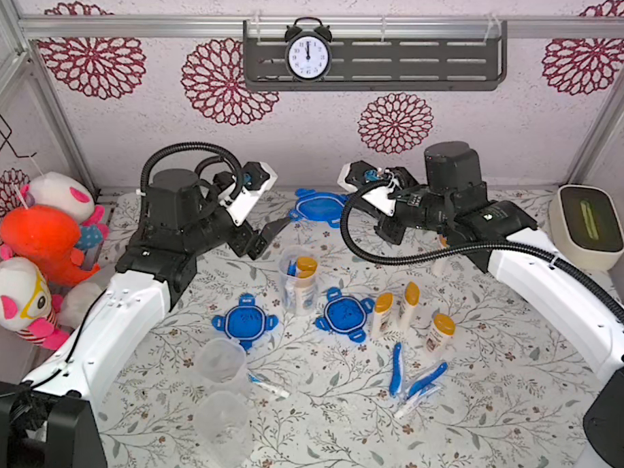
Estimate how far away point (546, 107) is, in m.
1.119
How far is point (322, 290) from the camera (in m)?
1.059
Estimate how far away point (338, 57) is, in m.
0.961
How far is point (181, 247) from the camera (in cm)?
64.5
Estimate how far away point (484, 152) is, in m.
1.221
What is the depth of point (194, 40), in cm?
98.9
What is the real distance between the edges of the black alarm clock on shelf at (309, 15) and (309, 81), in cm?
12.2
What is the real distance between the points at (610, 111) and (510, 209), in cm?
67.2
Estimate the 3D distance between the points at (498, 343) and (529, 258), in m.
0.481
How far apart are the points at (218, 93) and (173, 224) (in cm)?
53.8
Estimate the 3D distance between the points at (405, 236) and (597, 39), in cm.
61.8
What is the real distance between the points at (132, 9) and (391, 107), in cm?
55.8
